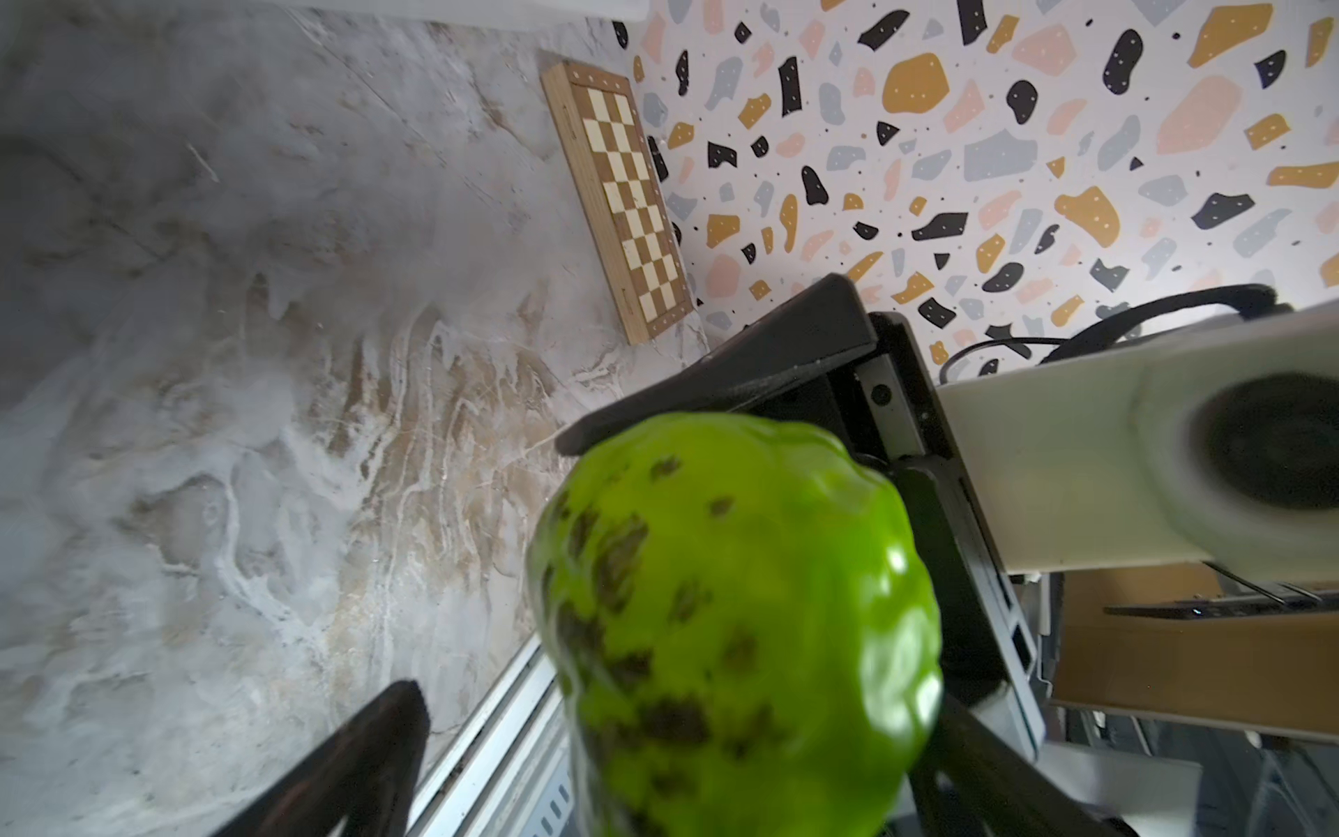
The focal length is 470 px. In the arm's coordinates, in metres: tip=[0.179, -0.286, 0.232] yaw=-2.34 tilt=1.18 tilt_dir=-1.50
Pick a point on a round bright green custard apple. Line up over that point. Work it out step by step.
Round bright green custard apple: pixel (732, 597)
Where the gripper would land: (235, 641)
Error right in the image ≈ -0.033 m, ignoring height (the point only appears right of the landing spot because of the viewpoint)
Error up in the image ≈ 0.020 m
Image right, in the arm's axes = (cos(yaw), sin(yaw)) = (cos(-2.34), sin(-2.34)) = (-0.696, -0.718)
Image up, in the arm's axes = (-sin(yaw), cos(yaw)) = (0.718, -0.696)
Move = error right × image right + error up × image up = -0.033 × (-0.696, -0.718) + 0.020 × (0.718, -0.696) = (0.037, 0.010) m
Target = tip + move = (0.179, -0.286) + (0.037, 0.010) = (0.216, -0.276) m
Distance to move = √(0.037² + 0.010²) = 0.038 m
Lined up to begin with (within 0.02 m)? 0.038 ≥ 0.02, so no
